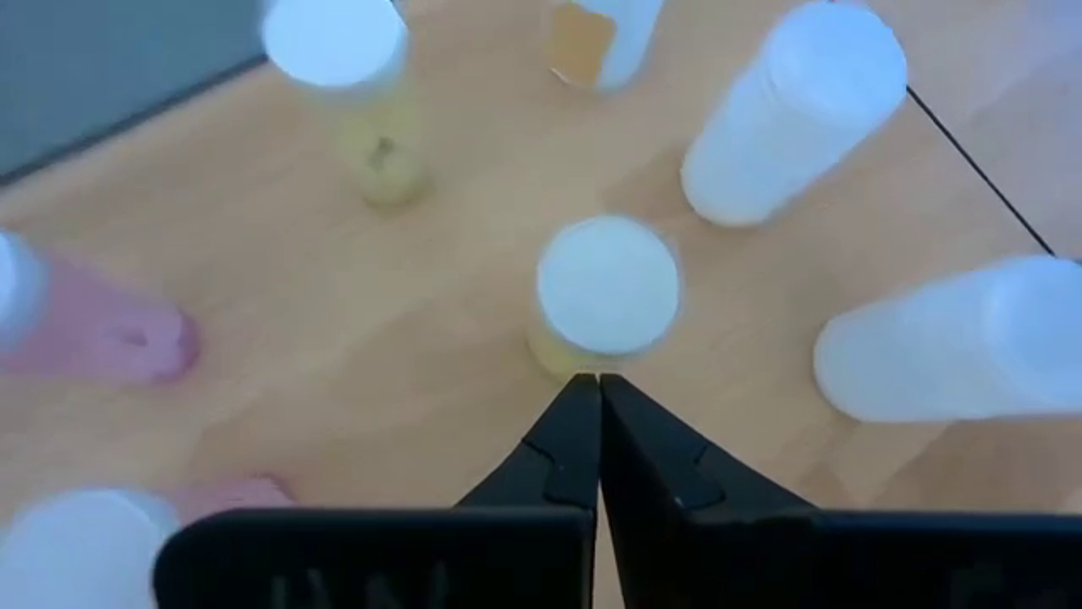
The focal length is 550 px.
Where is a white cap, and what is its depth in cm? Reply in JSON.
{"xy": [604, 291], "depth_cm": 10.0}
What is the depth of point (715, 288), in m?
0.166
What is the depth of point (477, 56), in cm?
17.6
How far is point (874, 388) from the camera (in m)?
0.141
